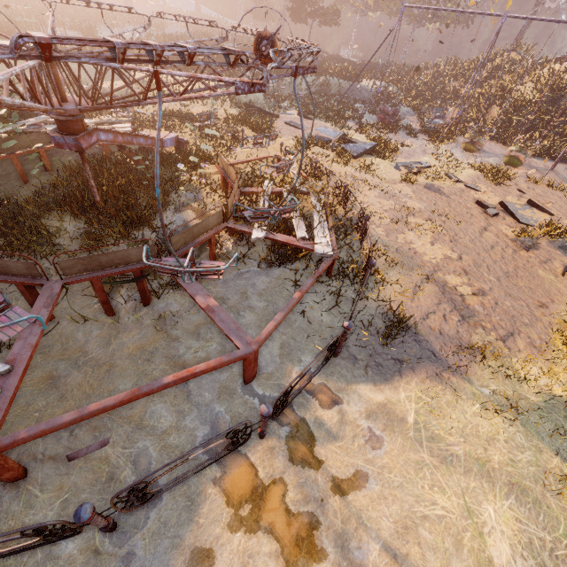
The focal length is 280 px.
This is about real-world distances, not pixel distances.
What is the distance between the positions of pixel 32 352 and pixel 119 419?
150 cm

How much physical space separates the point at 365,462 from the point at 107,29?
171 ft

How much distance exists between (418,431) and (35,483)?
5.29m

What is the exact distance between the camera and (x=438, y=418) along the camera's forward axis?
459 cm

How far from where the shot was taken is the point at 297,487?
3.81 m

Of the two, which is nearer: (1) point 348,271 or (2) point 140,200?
(1) point 348,271

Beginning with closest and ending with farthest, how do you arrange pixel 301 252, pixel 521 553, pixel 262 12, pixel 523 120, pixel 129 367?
pixel 521 553
pixel 129 367
pixel 301 252
pixel 523 120
pixel 262 12

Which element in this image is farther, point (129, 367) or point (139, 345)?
point (139, 345)

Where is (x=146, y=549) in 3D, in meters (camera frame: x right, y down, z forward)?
(-1.56, 3.03, 3.23)

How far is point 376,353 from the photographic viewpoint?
547cm

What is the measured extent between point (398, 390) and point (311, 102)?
22.6 metres

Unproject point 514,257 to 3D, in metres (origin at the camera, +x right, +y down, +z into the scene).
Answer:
(7.31, -0.83, 8.98)

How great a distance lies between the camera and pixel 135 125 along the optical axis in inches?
512

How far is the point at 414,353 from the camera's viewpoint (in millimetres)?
5422

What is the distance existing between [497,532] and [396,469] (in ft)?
4.23

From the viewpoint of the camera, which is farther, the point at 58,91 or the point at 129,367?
the point at 58,91

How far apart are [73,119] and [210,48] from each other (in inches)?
189

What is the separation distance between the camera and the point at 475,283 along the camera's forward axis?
7.21m

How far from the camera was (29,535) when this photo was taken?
2705 mm

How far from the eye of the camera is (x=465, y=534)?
3.57 metres

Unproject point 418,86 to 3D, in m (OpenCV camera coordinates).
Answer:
(12.49, -18.22, 26.20)

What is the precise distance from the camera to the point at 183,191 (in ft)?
27.3

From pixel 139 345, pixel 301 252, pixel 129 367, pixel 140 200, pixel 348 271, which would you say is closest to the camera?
pixel 129 367
